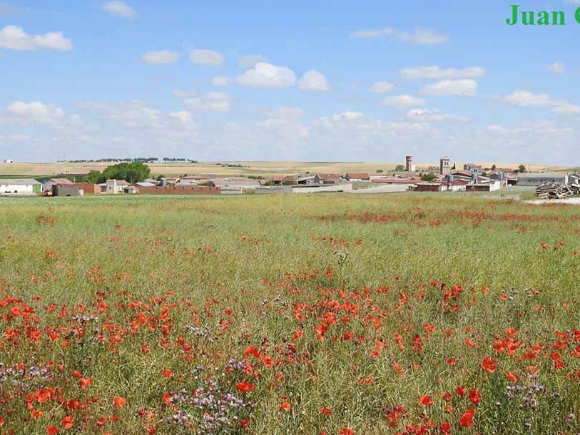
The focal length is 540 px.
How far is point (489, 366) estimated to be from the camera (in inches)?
159

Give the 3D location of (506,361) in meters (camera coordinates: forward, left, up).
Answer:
(5.04, -2.05, -1.37)

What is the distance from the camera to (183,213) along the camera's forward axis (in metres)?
27.6

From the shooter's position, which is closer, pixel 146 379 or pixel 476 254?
pixel 146 379

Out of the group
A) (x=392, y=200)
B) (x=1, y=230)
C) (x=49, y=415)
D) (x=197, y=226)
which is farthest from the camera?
(x=392, y=200)

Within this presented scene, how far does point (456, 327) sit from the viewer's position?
6546mm

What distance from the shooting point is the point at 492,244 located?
46.3 ft

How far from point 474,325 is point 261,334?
277 cm

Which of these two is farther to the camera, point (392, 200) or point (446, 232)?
point (392, 200)

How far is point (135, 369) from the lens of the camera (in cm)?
501

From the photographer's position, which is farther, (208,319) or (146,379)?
(208,319)

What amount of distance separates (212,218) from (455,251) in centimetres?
1380

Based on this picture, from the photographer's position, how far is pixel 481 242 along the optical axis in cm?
1449

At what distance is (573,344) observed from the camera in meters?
5.12

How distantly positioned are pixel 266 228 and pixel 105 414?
1457 centimetres

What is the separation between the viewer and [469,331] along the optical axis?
20.3 ft

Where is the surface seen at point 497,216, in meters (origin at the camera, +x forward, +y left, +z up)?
(25.25, -9.84, 0.05)

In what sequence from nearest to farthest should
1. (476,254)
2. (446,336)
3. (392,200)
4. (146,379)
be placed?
(146,379) < (446,336) < (476,254) < (392,200)

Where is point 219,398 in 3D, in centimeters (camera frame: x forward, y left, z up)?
(415, 54, -139)

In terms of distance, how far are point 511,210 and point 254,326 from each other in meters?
27.9

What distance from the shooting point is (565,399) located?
165 inches

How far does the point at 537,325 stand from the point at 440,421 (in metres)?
2.91

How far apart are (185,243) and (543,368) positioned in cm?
1027
